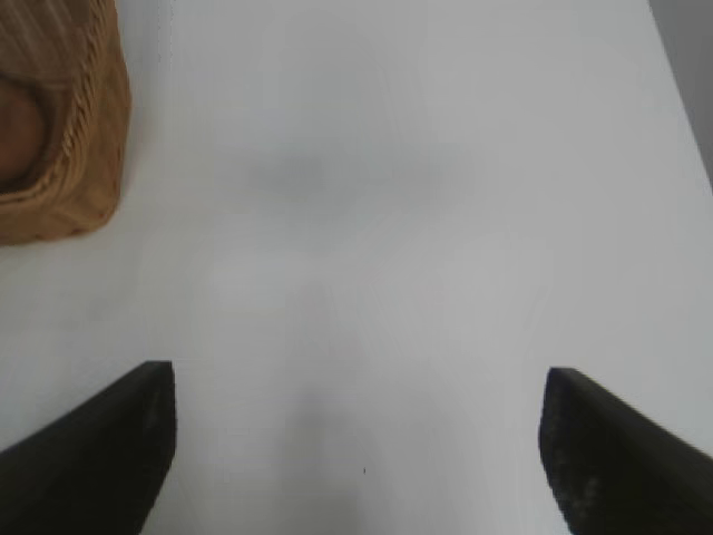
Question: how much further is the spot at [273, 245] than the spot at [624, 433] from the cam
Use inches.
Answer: Estimated 11.2 inches.

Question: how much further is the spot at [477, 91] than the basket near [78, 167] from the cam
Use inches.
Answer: Estimated 3.9 inches.

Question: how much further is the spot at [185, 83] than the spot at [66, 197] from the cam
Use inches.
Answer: Estimated 4.4 inches.

